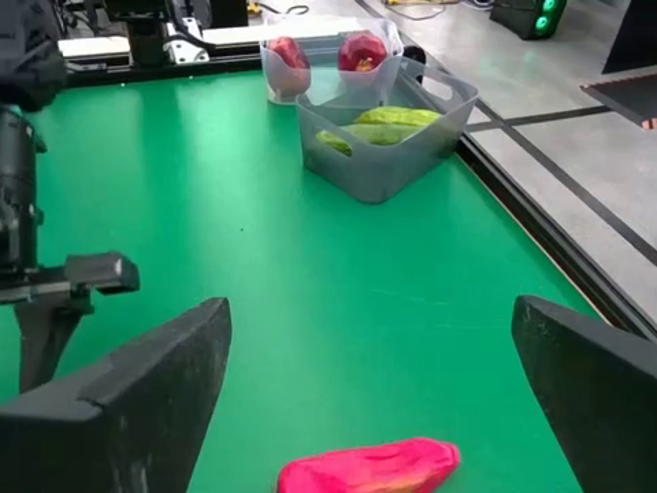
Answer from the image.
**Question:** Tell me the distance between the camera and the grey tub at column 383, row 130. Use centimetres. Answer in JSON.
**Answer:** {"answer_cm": 53.1}

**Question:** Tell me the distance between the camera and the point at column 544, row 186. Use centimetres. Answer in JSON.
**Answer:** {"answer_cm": 197.8}

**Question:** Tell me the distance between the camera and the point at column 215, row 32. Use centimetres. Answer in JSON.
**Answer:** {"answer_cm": 79.2}

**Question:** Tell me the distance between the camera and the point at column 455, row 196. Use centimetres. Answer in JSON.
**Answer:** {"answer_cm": 52.0}

